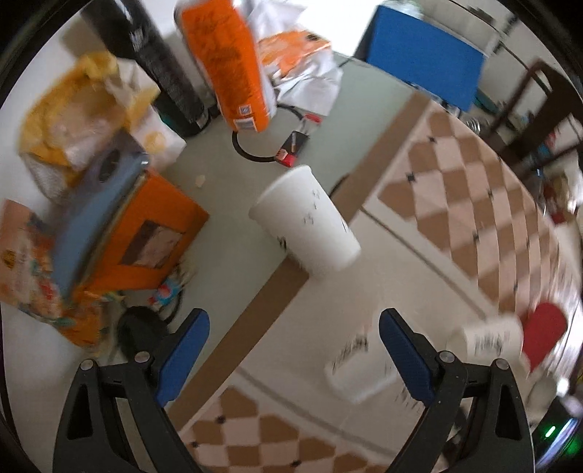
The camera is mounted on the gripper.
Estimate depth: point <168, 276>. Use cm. 24.0 centimeters
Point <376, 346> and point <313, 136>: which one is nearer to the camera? point <376, 346>
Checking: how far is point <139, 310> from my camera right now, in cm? 22.3 centimeters
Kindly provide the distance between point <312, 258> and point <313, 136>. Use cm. 16.5 centimeters
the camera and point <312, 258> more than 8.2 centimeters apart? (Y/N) Y
